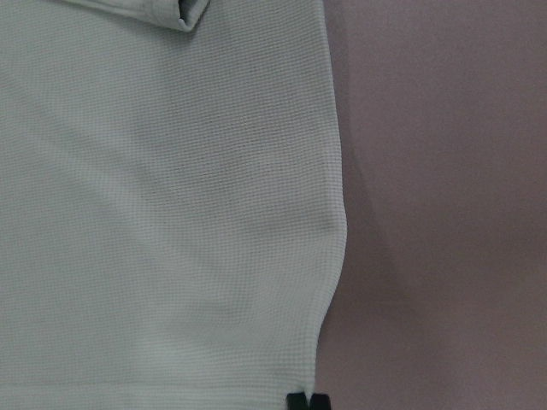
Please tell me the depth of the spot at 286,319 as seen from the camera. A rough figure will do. 19 centimetres
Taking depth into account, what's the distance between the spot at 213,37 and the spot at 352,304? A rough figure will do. 17 centimetres
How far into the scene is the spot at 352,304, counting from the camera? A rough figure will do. 21 centimetres
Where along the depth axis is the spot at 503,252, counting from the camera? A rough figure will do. 20 centimetres
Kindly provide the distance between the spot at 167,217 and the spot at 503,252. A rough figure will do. 18 centimetres
